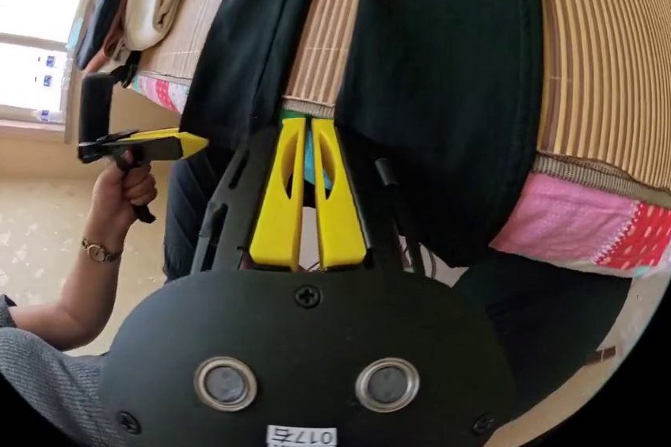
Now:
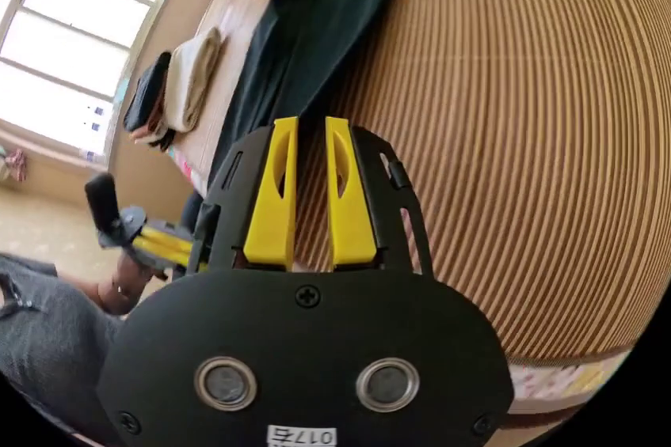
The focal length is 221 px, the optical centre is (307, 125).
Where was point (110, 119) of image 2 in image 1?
[64, 69]
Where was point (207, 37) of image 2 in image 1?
out of view
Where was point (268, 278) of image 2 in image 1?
on the gripper
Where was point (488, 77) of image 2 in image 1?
out of view
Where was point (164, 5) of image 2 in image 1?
out of view
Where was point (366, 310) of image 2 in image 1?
on the gripper
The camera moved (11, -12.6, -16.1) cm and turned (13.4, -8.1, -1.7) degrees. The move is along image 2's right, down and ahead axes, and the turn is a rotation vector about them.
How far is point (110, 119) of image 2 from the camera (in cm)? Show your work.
Match in image 1: (64, 69)
Lens distortion: too large to triangulate
Depth ≈ 135.8 cm
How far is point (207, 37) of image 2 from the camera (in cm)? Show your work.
Match in image 1: out of view, so can't triangulate
Depth ≈ 70.5 cm
